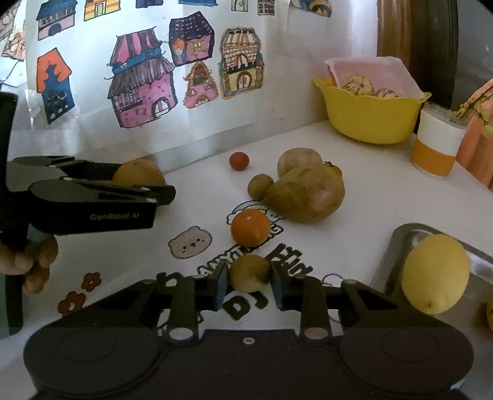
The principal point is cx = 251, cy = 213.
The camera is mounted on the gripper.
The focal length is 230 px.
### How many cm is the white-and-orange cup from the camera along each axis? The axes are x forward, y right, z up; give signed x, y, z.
(24.5, 27.7, 10.0)

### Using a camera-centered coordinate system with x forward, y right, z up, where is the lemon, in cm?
(10.9, 12.2, -3.9)

